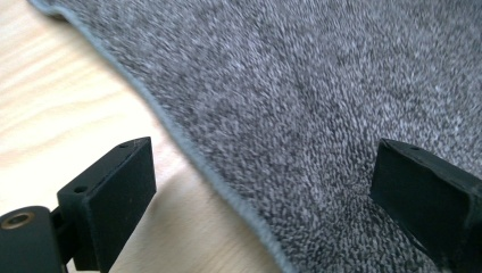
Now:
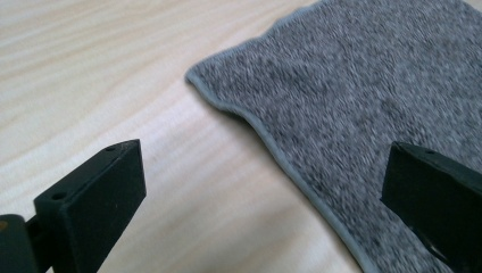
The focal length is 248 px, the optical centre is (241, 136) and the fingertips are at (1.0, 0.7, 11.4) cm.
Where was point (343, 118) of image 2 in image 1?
[184, 12]
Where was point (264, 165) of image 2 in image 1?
[94, 61]
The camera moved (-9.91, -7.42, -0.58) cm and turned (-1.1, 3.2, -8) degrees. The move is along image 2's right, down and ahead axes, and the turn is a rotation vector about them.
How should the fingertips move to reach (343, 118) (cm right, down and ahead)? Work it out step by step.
In image 1: (184, 12)
Lens distortion: small
Corrected for the turn = (184, 12) rotated by (1.1, -3.2, 8) degrees = (187, -4)
Parallax in x = 187 - 343 = -156 px
Pixels from centre = 187 - 241 = -54 px
Depth = (focal length × move right - pixels from centre × move ahead) / parallax = (248 × (-9.91) - (-54) × (-0.58)) / (-156) = (-2457.68 - 31.32) / (-156) = -2489 / (-156) = 16.0 cm
Right of the camera = (x - centre x) × depth / focal length = (343 - 241) × 16.0 / 248 = 6.6 cm
Down from the camera = (y - centre y) × depth / focal length = (118 - 136) × 16.0 / 248 = -1.2 cm
From the fingertips = (right, down, depth) - fingertips = (6.6, -1.2, 16.0) - (1.0, 0.7, 11.4) = (5.6, -1.9, 4.6) cm
Between the fingers? no
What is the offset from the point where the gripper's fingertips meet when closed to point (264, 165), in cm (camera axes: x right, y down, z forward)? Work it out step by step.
In image 1: (94, 61)
Lens distortion: small
Corrected for the turn = (94, 61) rotated by (1.1, -3.2, 8) degrees = (86, 31)
Parallax in x = 86 - 264 = -178 px
Pixels from centre = 86 - 241 = -155 px
Depth = (focal length × move right - pixels from centre × move ahead) / parallax = (248 × (-9.91) - (-155) × (-0.58)) / (-178) = (-2457.68 - 89.9) / (-178) = -2547.58 / (-178) = 14.3 cm
Right of the camera = (x - centre x) × depth / focal length = (264 - 241) × 14.3 / 248 = 1.3 cm
Down from the camera = (y - centre y) × depth / focal length = (165 - 136) × 14.3 / 248 = 1.7 cm
From the fingertips = (right, down, depth) - fingertips = (1.3, 1.7, 14.3) - (1.0, 0.7, 11.4) = (0.3, 1.0, 2.9) cm
Between the fingers? no
